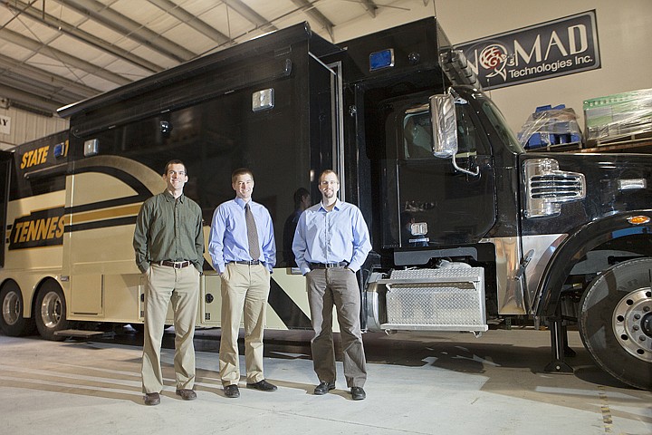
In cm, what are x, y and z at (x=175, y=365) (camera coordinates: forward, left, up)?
(375, 108, -106)

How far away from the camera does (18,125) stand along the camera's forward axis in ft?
48.8

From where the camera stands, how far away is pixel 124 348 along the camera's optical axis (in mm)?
6613

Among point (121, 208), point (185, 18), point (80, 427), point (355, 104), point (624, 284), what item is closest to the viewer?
point (80, 427)

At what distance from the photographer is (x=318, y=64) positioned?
4.69 m

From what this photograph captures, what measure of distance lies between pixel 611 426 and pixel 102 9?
10904 mm

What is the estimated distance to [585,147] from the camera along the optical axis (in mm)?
7035

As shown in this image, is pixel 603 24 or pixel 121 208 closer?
pixel 121 208

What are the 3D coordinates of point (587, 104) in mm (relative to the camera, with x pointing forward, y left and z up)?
(6887, -3442, 1486)

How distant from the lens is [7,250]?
805 cm

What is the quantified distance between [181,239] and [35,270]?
469cm

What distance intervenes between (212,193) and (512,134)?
287 cm

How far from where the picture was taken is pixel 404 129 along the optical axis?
15.5ft

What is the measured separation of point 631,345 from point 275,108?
11.0ft

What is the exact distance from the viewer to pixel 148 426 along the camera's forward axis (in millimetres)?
3049

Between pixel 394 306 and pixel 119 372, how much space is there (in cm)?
263

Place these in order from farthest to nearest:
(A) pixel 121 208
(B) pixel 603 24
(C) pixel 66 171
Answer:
1. (B) pixel 603 24
2. (C) pixel 66 171
3. (A) pixel 121 208

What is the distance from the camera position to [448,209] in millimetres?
4473

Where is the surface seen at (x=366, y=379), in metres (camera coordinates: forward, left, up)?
(3.95, -0.30, -1.22)

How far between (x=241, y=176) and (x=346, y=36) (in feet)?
25.9

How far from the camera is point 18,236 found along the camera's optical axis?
310 inches

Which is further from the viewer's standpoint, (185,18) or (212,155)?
(185,18)

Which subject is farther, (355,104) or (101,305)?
(101,305)
